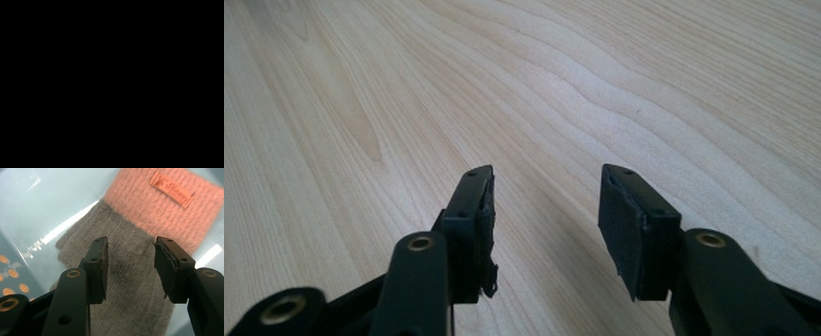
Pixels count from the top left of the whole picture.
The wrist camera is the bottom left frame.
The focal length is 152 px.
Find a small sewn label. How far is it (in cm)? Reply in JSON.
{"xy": [172, 189], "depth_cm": 13.9}
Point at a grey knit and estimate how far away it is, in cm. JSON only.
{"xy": [127, 283], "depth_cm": 13.7}
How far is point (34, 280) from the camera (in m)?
0.139
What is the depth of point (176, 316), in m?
0.143
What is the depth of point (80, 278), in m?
0.071
